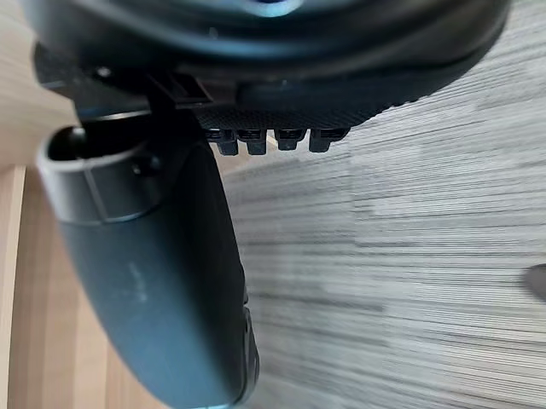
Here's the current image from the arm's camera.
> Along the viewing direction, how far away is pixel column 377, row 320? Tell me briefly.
The depth is 21.7 in.
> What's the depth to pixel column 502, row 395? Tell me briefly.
16.9 in or so.
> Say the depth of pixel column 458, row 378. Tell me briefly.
About 18.4 in from the camera.
